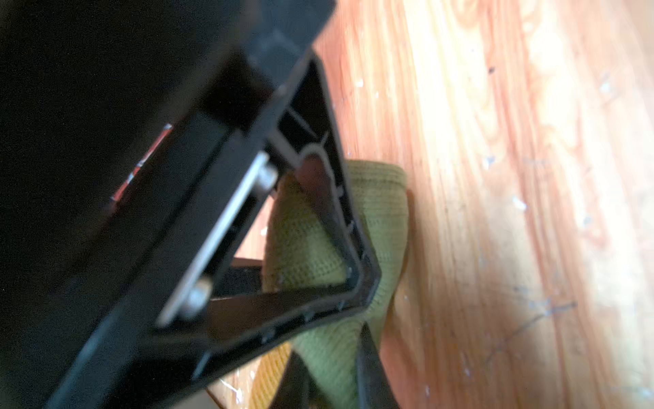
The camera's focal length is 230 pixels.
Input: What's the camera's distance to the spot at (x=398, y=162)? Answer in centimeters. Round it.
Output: 13
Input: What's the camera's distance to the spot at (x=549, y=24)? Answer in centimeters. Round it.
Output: 8
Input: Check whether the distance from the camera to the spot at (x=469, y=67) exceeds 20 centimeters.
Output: No
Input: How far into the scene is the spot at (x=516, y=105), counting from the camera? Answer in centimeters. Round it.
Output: 9
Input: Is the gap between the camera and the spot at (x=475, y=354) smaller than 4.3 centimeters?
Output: No
